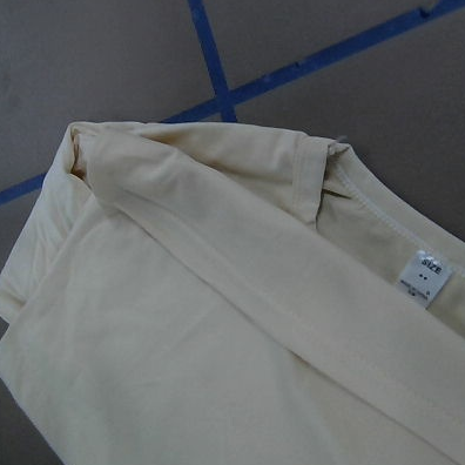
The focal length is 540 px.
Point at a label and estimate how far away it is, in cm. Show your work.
Location: (424, 277)
Edge pixels: (411, 294), (438, 258)
Size in the image = sqrt((438 - 411)^2 + (294 - 258)^2) = 45 px
Actual size: about 2.4 cm
Distance = focal length * actual size / size in the image = 540 * 2.4 / 45 = 28.8 cm
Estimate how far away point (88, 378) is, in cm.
37.7
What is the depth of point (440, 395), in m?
0.28
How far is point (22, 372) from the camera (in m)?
0.40
